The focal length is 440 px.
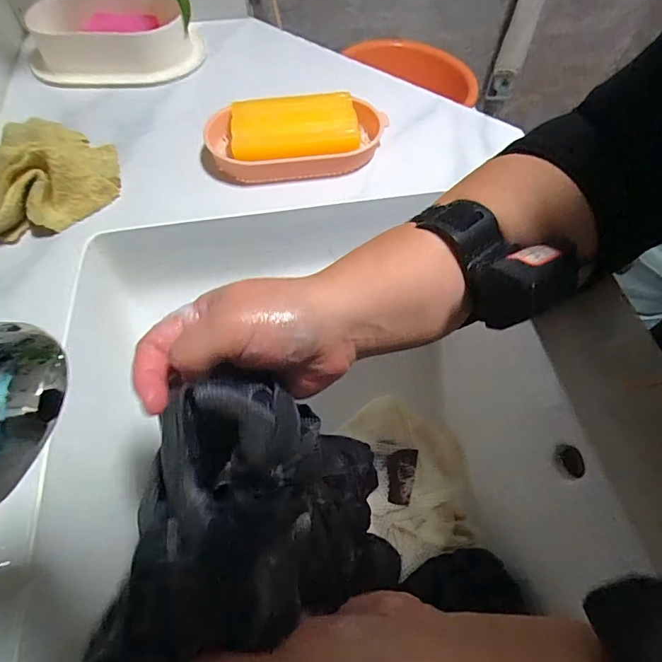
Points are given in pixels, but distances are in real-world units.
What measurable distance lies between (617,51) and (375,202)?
1783 mm

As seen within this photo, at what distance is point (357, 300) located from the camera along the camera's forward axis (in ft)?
0.777

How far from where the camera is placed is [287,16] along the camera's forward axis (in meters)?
1.262

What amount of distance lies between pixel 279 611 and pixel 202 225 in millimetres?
279

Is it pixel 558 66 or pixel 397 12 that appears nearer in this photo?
pixel 397 12

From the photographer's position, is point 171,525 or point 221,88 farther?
point 221,88

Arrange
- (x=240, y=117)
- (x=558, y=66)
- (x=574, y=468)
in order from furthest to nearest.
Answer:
(x=558, y=66)
(x=240, y=117)
(x=574, y=468)

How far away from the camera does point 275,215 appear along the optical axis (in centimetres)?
36.3

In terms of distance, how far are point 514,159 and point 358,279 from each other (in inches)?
5.41

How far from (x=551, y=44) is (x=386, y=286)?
1.616 m

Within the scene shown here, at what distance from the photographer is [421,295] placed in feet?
0.815

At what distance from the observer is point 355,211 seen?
373 millimetres

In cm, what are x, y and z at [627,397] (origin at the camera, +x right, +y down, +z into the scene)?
(18.6, 4.3, 27.2)

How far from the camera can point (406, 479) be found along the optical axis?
35.5 cm

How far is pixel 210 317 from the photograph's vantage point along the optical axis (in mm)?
220

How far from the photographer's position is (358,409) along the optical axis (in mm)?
393

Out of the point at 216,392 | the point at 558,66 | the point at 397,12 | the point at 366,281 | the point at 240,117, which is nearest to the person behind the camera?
the point at 216,392

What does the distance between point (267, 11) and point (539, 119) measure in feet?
3.460

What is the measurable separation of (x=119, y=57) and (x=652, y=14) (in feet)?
5.437

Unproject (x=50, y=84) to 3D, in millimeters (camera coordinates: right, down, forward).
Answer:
(-286, -250, 457)

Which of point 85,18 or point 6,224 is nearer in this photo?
point 6,224

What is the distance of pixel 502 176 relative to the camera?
278 mm

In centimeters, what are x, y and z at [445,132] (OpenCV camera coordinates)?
(11.0, -18.9, 43.0)
